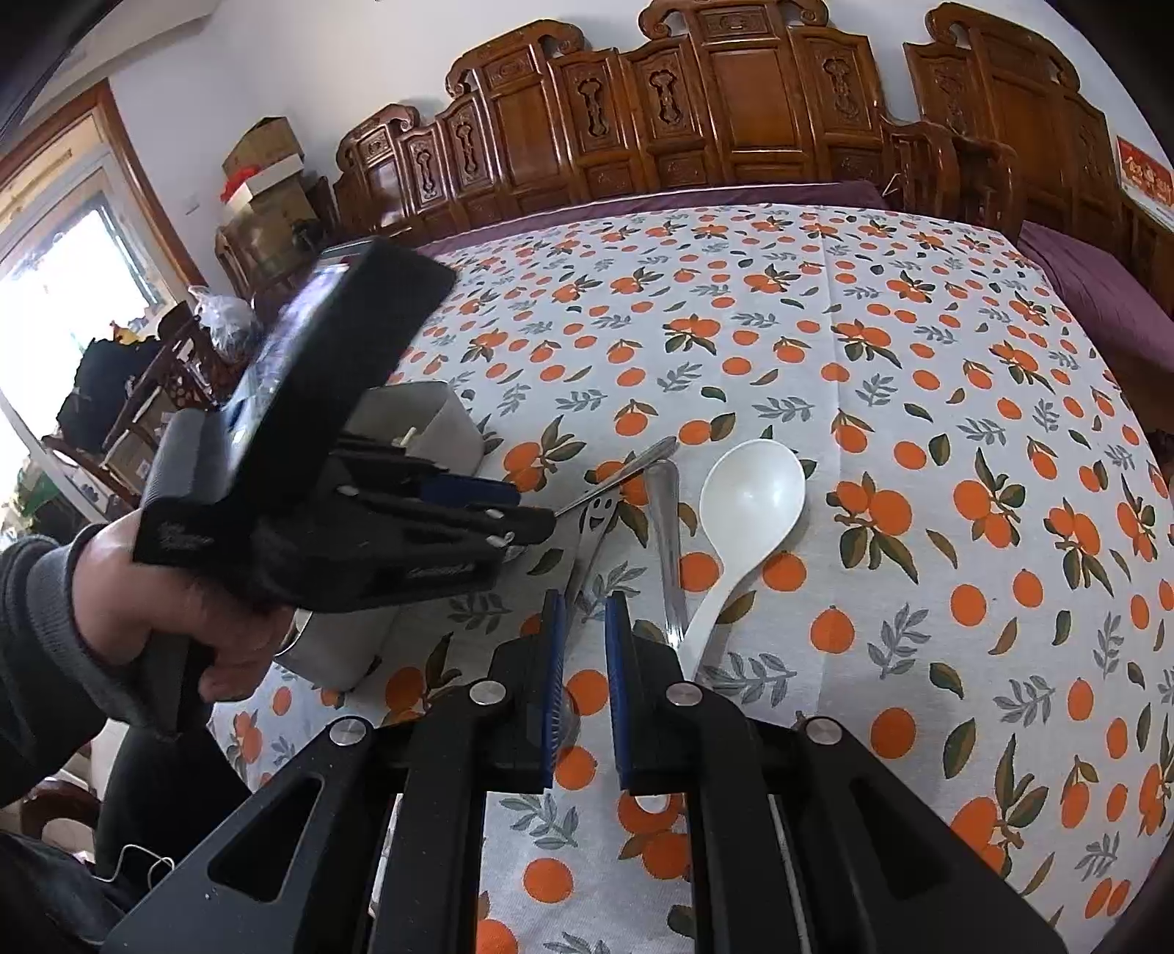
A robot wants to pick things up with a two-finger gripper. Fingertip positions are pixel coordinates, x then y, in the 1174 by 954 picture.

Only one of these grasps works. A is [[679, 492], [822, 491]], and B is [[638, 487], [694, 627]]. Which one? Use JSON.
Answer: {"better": "A", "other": "finger_hits_object"}

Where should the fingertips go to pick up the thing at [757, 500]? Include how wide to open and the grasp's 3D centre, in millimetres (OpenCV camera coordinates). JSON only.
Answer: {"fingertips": [[710, 458], [782, 590]], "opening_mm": 87, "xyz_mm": [77, 11, 210]}

